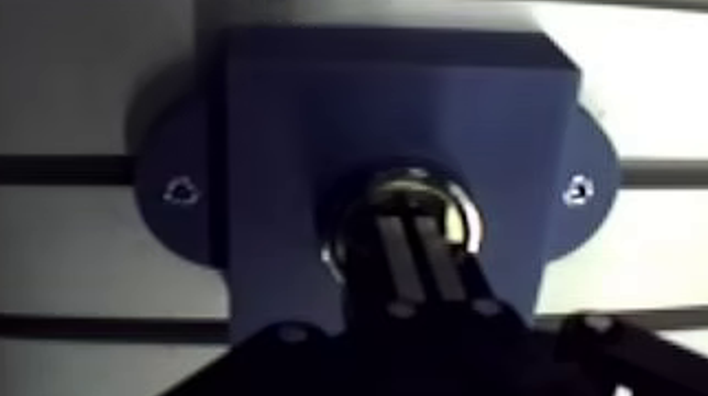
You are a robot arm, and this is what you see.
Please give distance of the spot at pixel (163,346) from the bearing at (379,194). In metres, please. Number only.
0.089
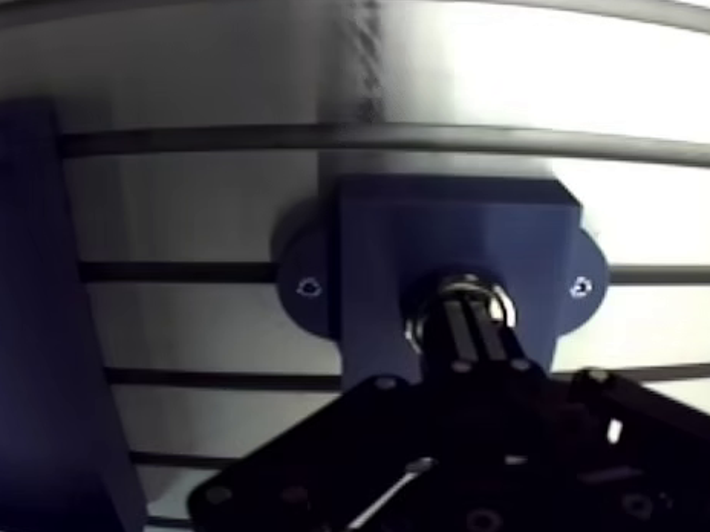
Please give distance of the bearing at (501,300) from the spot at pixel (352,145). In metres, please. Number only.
0.069
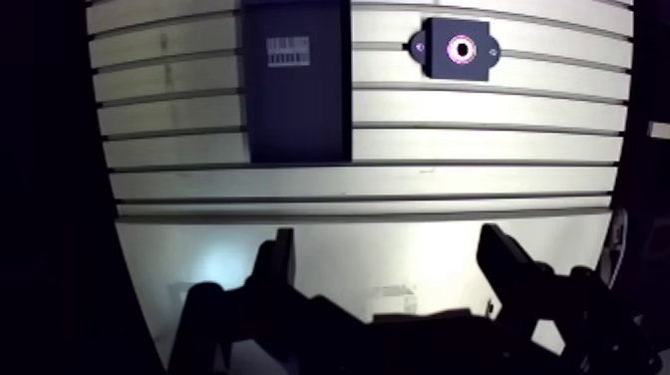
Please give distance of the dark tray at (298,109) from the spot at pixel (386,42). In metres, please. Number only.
0.136
